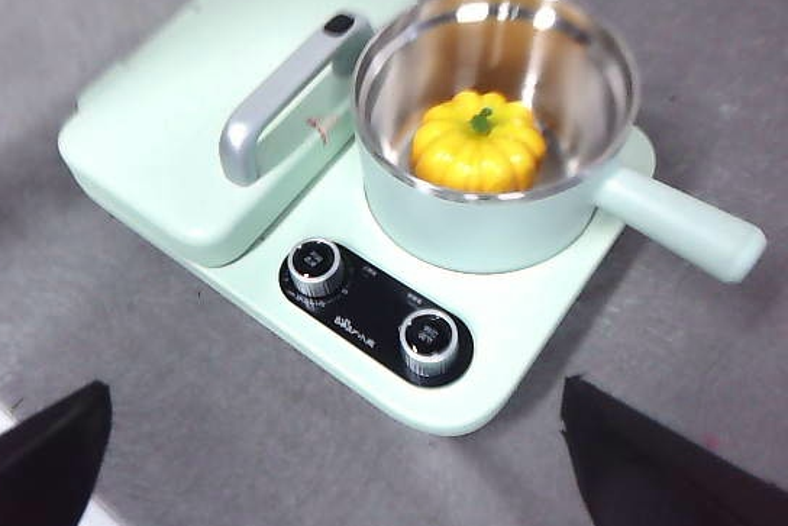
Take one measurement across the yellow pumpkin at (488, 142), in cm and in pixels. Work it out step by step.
Real span ≈ 7.8 cm
Edges: (413, 137), (545, 146)
Span in the image = √((545 - 413)² + (146 - 137)²) = 132 px
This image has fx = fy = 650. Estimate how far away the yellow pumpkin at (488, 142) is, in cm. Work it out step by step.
Depth = focal length × real span / span in the image = 650 × 7.8 / 132 = 38.4 cm
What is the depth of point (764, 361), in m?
0.409
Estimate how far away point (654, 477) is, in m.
0.092
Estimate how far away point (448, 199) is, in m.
0.342
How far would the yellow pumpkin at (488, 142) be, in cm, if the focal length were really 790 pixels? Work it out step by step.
Depth = focal length × real span / span in the image = 790 × 7.8 / 132 = 46.7 cm
